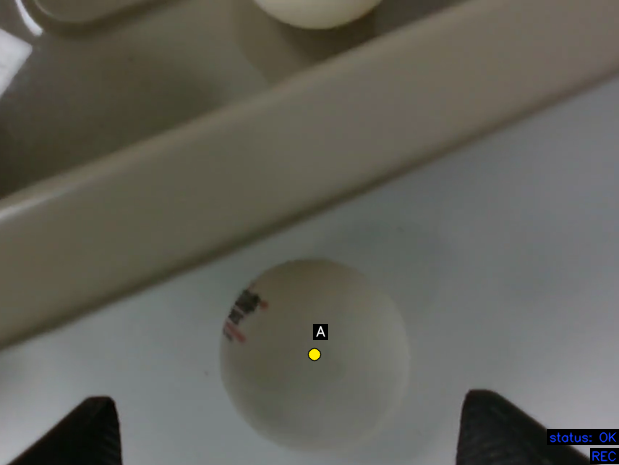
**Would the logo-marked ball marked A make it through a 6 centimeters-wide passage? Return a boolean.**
true

